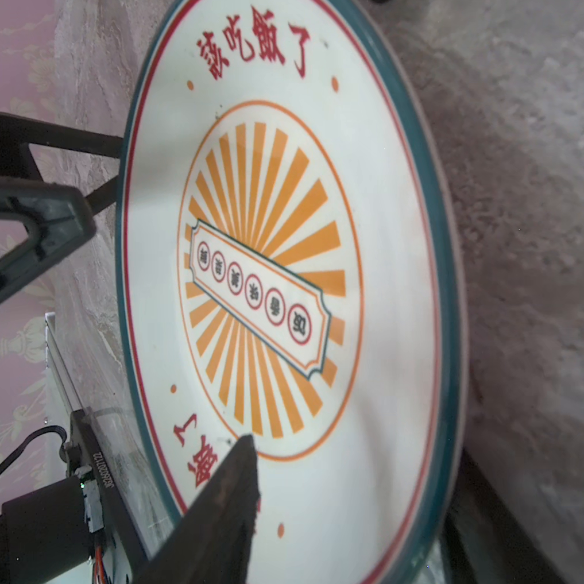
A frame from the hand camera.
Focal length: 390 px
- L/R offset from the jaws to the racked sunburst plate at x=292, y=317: left 1.5 cm
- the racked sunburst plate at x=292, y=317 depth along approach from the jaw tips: 4.0 cm
